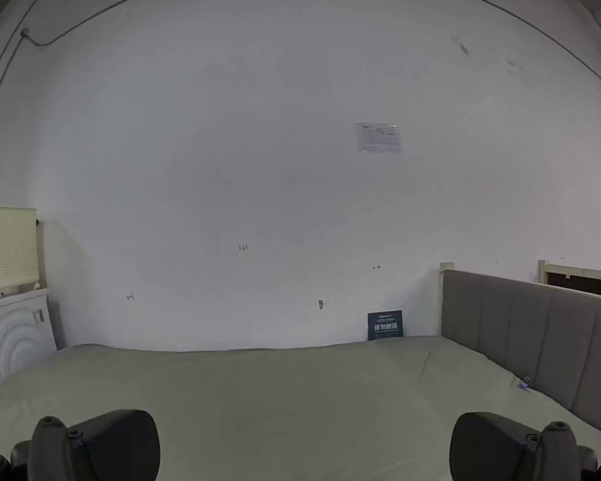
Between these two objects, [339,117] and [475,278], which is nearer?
[475,278]

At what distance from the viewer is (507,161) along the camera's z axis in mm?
1206

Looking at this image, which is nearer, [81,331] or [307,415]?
[307,415]

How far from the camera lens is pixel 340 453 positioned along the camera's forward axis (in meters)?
0.409

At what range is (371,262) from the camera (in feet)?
3.856

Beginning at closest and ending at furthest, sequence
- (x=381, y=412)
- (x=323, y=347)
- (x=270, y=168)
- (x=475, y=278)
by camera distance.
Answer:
(x=381, y=412) → (x=475, y=278) → (x=323, y=347) → (x=270, y=168)

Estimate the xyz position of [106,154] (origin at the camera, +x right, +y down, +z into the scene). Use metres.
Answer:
(-1.074, -0.527, 1.177)

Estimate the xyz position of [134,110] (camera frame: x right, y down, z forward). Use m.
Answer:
(-0.926, -0.772, 1.192)

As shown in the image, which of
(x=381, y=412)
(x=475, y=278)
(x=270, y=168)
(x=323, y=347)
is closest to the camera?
(x=381, y=412)

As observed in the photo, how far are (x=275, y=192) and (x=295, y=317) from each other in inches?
22.75

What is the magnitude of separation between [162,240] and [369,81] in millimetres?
1313

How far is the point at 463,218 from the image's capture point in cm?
119.0

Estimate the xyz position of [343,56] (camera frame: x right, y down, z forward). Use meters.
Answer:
(0.218, -1.014, 1.212)

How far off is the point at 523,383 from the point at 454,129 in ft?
4.144

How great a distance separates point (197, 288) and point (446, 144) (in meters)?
1.451

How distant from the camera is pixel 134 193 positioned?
117.0 cm

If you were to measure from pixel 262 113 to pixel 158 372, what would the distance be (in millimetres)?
1235

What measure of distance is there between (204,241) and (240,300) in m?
0.322

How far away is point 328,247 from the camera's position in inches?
46.26

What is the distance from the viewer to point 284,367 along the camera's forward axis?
2.882ft

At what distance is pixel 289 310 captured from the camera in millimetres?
1157

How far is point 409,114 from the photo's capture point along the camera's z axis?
1.206 m

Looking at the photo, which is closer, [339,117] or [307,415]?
[307,415]
